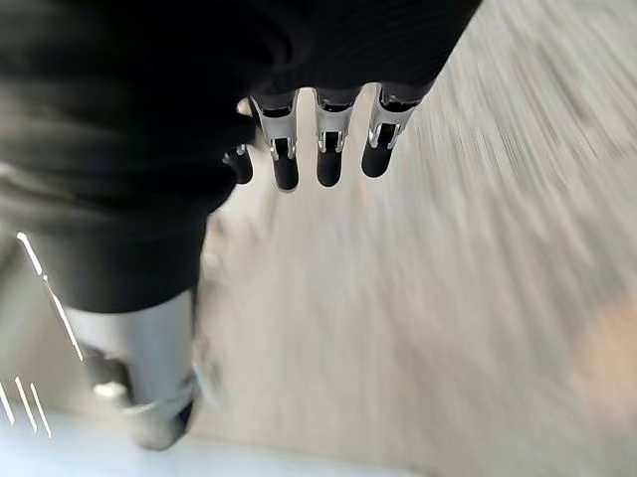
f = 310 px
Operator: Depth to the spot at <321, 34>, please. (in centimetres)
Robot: Its depth is about 6.1 centimetres.
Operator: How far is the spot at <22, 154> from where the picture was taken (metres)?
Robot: About 0.056 metres from the camera.
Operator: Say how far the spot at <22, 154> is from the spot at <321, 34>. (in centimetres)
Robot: Straight line: 5.9 centimetres.
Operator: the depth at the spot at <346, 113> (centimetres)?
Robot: About 19.3 centimetres from the camera.
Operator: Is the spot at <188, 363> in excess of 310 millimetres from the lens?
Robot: No
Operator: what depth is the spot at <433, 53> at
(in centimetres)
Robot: The camera is 8.2 centimetres from the spot at <433, 53>.
